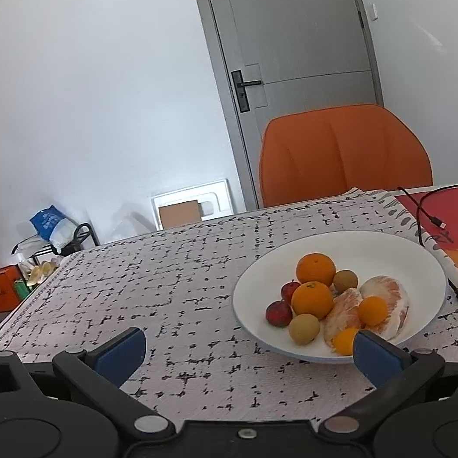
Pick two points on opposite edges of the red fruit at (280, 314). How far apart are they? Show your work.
Physical size ≈ 2.5 cm
Edge pixels: (265, 314), (292, 314)
Size in the image = 292 - 265 = 27 px
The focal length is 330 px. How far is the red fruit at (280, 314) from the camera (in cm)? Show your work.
Distance from the camera = focal length × physical size / size in the image = 330 × 2.5 / 27 = 30.6 cm
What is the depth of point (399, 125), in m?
0.78
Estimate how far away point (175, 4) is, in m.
1.36
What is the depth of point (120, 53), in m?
1.48
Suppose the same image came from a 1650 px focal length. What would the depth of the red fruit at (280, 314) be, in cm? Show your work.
Distance from the camera = focal length × physical size / size in the image = 1650 × 2.5 / 27 = 152.8 cm
